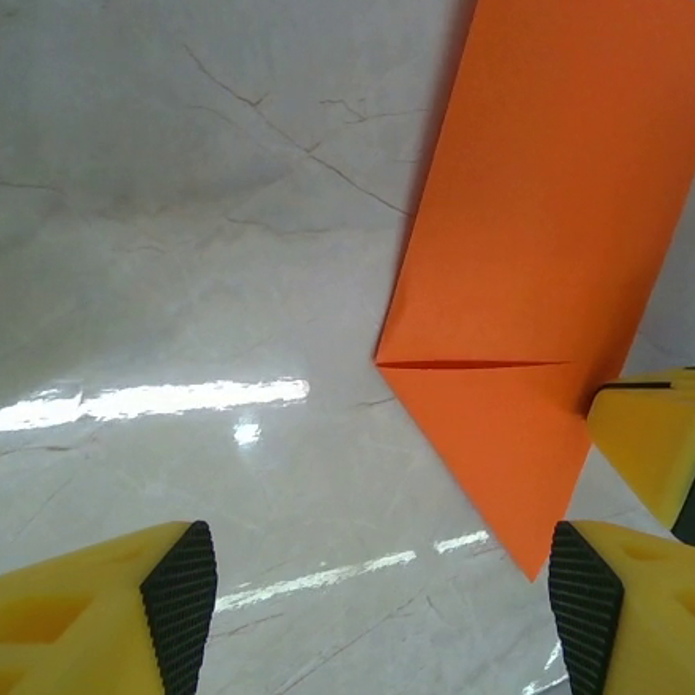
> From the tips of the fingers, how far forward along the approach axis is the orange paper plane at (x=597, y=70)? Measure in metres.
Still 0.107 m.
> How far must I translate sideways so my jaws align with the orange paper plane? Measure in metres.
0.058 m to the right.
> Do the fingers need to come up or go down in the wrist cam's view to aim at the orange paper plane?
Shift up.
